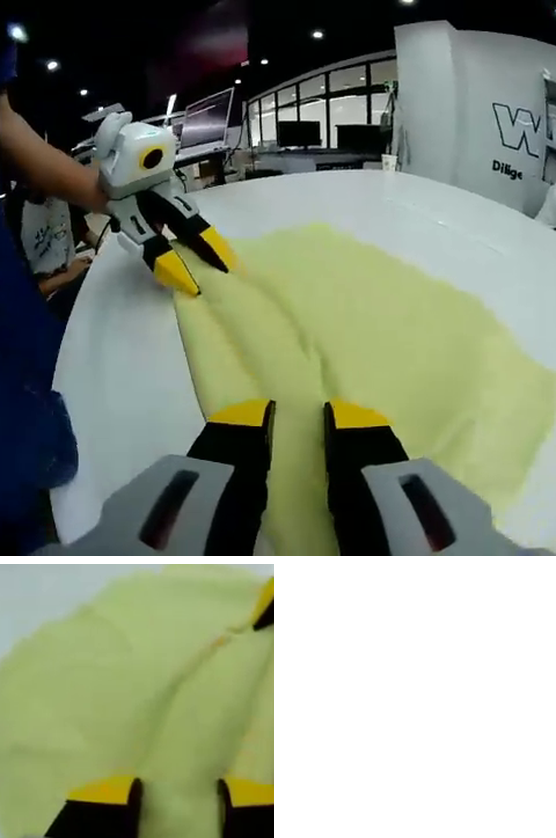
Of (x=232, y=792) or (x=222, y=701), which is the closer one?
(x=232, y=792)

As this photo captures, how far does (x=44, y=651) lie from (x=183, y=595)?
154 millimetres

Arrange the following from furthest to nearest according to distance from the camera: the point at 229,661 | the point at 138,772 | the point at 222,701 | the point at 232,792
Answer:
the point at 229,661, the point at 222,701, the point at 138,772, the point at 232,792

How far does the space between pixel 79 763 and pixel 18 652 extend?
0.132 m

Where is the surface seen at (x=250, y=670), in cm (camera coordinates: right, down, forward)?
(7.9, -2.0, 17.7)

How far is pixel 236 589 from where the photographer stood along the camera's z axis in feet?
0.877

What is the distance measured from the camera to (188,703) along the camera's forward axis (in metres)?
0.163

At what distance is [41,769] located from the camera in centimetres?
14.6

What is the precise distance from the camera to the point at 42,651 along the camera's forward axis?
22.2 centimetres

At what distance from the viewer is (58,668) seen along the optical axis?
0.204m

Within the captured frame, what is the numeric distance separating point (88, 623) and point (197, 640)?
10.4cm

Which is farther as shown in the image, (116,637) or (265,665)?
(116,637)

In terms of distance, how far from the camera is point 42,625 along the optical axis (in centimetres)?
25.3

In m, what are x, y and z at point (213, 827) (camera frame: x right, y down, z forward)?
(0.031, 0.056, 0.106)

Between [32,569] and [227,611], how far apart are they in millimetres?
337

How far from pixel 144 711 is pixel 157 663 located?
0.045m

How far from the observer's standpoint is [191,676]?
18.0 cm

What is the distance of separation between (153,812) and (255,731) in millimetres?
75

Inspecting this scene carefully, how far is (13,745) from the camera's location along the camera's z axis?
15.8cm

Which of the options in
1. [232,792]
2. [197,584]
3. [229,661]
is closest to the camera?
[232,792]

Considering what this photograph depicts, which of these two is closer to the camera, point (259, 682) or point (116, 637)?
point (259, 682)

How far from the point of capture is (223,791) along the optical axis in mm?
101

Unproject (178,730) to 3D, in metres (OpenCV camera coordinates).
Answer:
(0.023, 0.017, 0.151)
